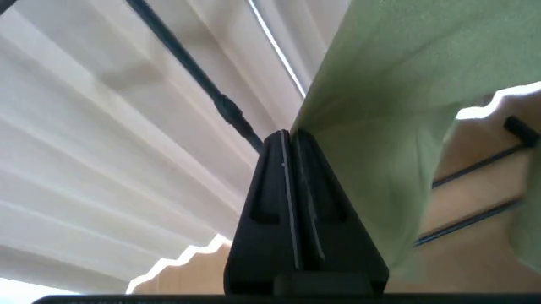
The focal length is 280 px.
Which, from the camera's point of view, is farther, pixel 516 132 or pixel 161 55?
pixel 516 132

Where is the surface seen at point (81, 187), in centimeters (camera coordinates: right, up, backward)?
(-53.2, -10.5, -77.8)

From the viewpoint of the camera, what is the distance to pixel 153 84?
59.3 cm

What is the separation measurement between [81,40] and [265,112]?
0.431 metres

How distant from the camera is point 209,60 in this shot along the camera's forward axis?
23.64 inches

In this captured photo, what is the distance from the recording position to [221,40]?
57.4cm

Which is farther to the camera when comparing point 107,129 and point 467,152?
point 467,152

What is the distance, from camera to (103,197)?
82.5 cm

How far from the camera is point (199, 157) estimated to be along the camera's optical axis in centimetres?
79.5

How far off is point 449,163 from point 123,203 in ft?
3.684

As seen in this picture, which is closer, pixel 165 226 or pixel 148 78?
pixel 148 78

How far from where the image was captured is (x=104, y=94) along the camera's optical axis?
0.595 metres

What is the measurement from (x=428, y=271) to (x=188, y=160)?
83.9cm

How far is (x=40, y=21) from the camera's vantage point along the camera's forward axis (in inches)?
18.76

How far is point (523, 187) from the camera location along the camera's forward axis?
0.877 meters

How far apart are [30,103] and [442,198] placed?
3.958ft

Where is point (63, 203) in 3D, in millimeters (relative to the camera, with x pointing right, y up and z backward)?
(-606, -157, -809)

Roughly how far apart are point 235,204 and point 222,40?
0.604m

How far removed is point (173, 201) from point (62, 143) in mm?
363

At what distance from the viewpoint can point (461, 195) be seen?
3.074ft

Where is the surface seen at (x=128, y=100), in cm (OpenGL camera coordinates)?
(-31.4, 11.5, -61.8)
